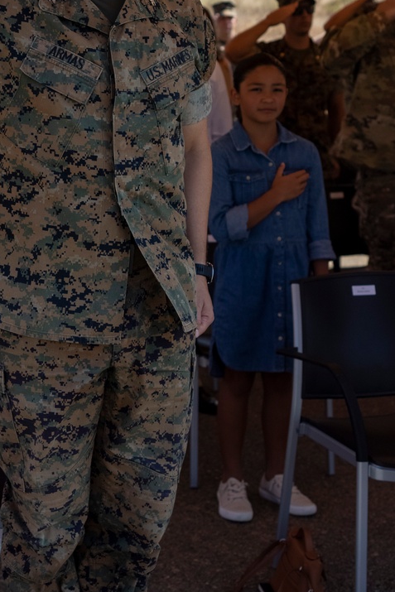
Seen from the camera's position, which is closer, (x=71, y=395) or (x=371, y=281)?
(x=71, y=395)

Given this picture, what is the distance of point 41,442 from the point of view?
7.57 ft

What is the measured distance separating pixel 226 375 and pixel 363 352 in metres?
0.69

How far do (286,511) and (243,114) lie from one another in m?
1.47

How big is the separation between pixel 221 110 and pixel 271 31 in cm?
1386

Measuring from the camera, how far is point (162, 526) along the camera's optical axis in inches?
97.0

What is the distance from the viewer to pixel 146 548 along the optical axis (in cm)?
248

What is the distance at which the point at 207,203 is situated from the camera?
2.60 metres

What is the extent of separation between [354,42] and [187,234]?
3297 mm

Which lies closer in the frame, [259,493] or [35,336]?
[35,336]

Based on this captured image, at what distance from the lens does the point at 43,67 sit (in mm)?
2175

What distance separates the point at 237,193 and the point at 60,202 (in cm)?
196

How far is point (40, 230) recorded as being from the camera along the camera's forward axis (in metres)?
2.22

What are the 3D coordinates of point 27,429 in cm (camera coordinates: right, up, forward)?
(-35, -28, 231)

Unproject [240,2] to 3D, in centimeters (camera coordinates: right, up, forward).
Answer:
(91, 621, 2334)

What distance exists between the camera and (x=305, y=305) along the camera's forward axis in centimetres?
364

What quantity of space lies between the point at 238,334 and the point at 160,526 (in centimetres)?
169

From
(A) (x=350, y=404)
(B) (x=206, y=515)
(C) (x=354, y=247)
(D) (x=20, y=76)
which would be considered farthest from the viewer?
(C) (x=354, y=247)

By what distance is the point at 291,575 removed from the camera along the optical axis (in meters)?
3.24

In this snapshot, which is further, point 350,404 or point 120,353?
point 350,404

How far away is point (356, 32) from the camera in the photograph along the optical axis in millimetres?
5550

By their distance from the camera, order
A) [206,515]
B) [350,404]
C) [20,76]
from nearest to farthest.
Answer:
[20,76], [350,404], [206,515]

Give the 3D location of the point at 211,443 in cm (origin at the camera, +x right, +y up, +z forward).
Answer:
(6, -67, 512)
